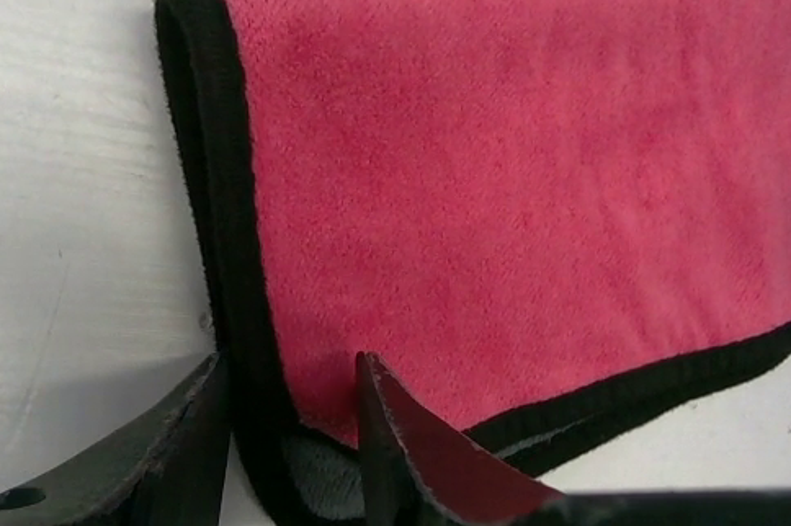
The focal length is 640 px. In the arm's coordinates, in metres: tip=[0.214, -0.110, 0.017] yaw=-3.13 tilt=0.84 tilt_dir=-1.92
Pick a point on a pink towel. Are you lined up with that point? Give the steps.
Pink towel: pixel (536, 173)
Spot straight below the gripper: (294, 361)
Gap right in the image ≈ 0.070 m
Gap up in the image ≈ 0.045 m
Image right, in the arm's axes = (cos(yaw), sin(yaw)) = (cos(-3.13), sin(-3.13)) = (-1.000, -0.012)
Image up, in the arm's axes = (-sin(yaw), cos(yaw)) = (0.012, -1.000)
Move = gap right × image right + gap up × image up = 0.070 × (-1.000, -0.012) + 0.045 × (0.012, -1.000) = (-0.069, -0.046) m
Goal = tip + move = (0.214, -0.110) + (-0.069, -0.046) = (0.145, -0.156) m
Length of the move = √((-0.069)² + (-0.046)²) = 0.083 m
Lined up (within 0.02 m)? 0.083 ≥ 0.02, so no
